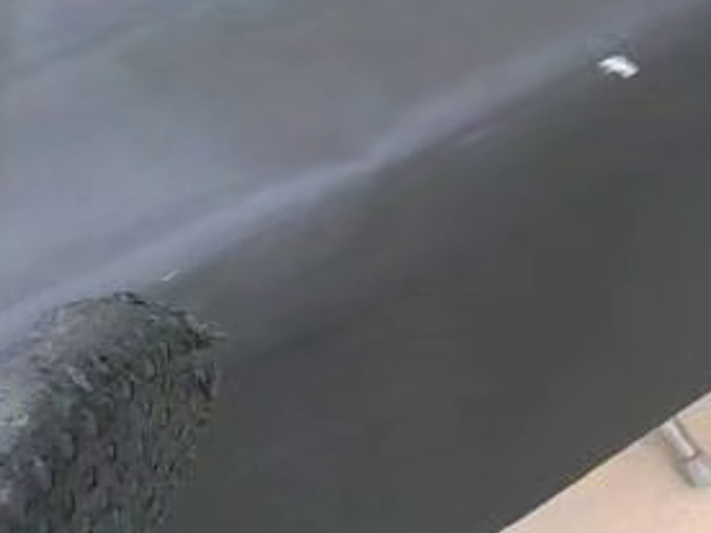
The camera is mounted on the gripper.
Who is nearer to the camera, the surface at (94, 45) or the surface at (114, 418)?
The surface at (114, 418).
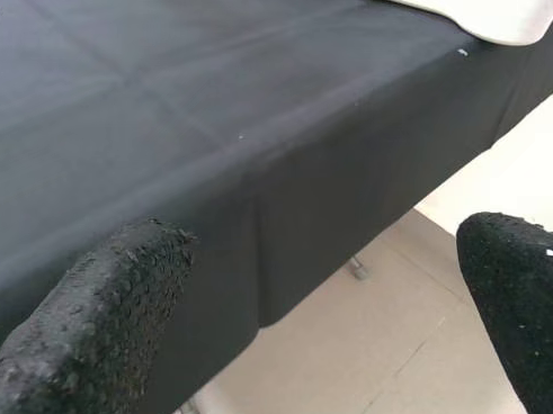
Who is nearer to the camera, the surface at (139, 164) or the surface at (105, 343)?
The surface at (105, 343).
